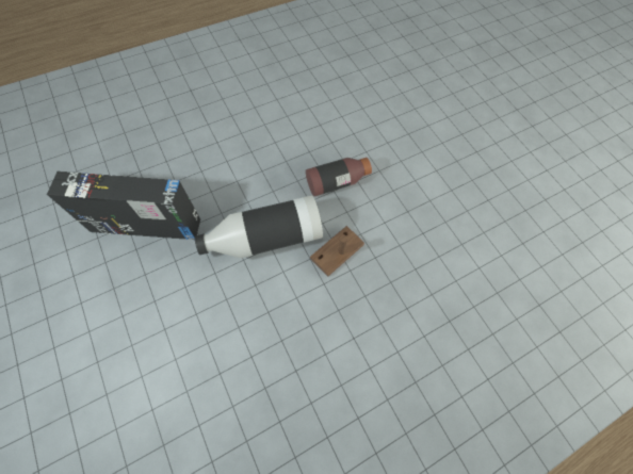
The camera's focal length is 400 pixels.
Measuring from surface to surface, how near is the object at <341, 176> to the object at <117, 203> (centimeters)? 18.6
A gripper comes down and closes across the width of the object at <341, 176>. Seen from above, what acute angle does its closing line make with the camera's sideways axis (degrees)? 70
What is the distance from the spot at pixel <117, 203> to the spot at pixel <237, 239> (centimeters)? 16.4
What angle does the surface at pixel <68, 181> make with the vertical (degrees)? 90
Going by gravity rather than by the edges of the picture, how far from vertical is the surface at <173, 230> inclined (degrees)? 0
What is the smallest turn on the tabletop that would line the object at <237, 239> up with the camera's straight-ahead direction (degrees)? 74
